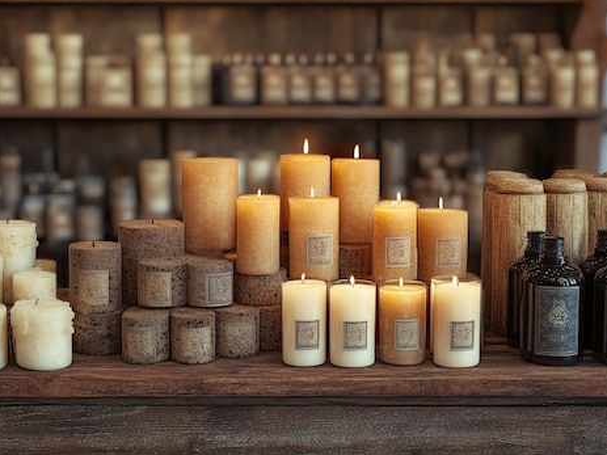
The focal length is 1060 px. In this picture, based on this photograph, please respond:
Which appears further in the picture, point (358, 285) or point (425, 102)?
point (425, 102)

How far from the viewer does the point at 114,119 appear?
347 centimetres

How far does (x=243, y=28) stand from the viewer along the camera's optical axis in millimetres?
3432

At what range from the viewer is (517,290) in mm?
1553

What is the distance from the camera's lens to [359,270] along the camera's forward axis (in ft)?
5.36

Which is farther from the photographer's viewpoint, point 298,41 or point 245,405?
point 298,41

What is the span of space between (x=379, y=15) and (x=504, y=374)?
7.20 ft

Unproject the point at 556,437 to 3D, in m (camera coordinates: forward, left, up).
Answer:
(1.46, -0.34, -0.29)

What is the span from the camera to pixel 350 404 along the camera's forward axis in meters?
1.45

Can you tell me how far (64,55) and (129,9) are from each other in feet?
1.09

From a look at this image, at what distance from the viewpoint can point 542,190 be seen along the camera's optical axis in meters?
1.59

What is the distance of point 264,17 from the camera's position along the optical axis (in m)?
3.43

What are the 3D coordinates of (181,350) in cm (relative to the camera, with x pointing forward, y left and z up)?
(148, 17, -17)

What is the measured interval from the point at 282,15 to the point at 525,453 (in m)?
2.24

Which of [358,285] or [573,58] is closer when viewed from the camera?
[358,285]

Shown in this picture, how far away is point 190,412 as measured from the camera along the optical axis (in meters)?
1.44

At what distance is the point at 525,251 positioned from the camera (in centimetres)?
157

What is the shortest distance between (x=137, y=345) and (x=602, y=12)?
2300 mm

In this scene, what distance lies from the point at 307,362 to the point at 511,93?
2.00 metres

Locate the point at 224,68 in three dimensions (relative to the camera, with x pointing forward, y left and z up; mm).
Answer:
(3272, 243, 490)

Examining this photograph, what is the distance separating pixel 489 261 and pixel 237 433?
0.50 metres
